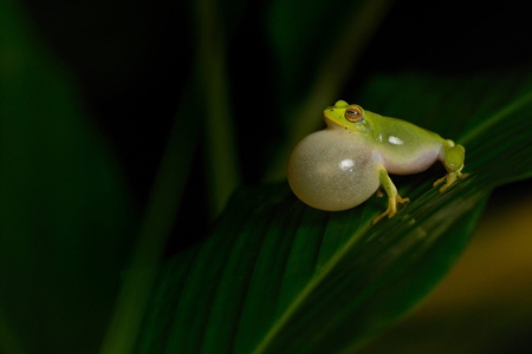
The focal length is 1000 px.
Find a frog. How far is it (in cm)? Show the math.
Position in the image: (365, 159)
Endpoints: (287, 169), (465, 150)
Span in pixels = √((465 - 287)² + (169 - 150)²) = 179 px
Actual span ≈ 3.6 cm
Distance from the camera = focal length · actual span / span in pixels = 1000 · 3.6 / 179 = 20.1 cm
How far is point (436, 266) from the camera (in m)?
0.17
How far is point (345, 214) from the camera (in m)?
0.20
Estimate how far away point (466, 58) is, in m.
0.25
